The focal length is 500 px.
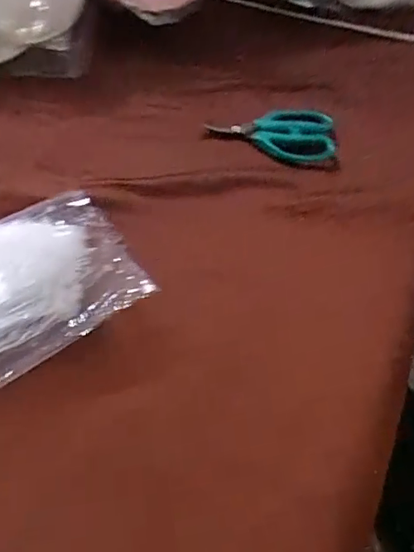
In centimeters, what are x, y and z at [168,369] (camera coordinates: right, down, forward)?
(-3.0, 7.1, 38.5)

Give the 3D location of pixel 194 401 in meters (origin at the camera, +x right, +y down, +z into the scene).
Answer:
(-0.010, 0.096, 0.382)

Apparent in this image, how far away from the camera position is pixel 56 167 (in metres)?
0.500

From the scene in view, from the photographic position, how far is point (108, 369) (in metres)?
0.366

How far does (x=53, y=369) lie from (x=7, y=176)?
0.222 meters

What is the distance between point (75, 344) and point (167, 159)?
23.4cm

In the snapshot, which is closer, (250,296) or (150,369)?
(150,369)

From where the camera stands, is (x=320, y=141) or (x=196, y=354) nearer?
(x=196, y=354)

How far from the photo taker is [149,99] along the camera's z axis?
58.9 centimetres

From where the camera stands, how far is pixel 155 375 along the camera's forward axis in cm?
37.8

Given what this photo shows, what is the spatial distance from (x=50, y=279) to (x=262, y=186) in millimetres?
231

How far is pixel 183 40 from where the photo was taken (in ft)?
2.140

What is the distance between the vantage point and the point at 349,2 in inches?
28.84

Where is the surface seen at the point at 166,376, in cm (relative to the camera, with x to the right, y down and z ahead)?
(-3.1, 7.7, 38.2)

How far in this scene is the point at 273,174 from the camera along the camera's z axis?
1.694ft

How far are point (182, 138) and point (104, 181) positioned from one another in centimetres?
10.8

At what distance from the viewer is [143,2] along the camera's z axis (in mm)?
672

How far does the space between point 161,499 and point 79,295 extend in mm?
162

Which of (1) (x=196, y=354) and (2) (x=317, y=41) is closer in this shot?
(1) (x=196, y=354)

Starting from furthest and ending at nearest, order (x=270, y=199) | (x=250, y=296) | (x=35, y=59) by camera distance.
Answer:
(x=35, y=59)
(x=270, y=199)
(x=250, y=296)

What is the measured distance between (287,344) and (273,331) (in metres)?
0.016

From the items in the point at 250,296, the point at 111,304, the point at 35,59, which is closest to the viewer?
the point at 111,304

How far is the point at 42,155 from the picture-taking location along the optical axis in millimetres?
501
